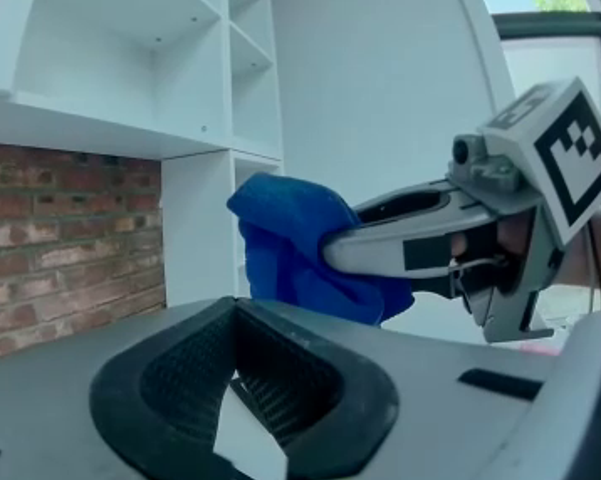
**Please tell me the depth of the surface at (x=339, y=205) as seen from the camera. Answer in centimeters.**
16.5

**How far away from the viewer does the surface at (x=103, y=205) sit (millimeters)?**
497

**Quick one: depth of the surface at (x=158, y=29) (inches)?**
15.7

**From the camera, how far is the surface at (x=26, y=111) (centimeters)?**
14.4

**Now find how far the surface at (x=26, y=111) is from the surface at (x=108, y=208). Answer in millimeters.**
417

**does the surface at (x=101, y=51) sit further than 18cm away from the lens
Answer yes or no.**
Yes

